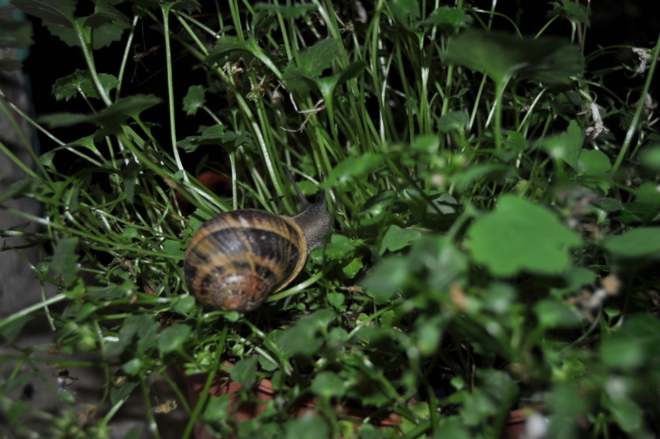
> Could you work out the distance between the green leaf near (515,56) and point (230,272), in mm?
approximately 97 mm
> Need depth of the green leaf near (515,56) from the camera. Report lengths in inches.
approximately 6.0 in
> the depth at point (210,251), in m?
approximately 0.194 m
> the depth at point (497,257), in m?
approximately 0.123 m
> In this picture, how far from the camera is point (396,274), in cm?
approximately 12.7 cm
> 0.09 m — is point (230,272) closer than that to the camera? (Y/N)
N
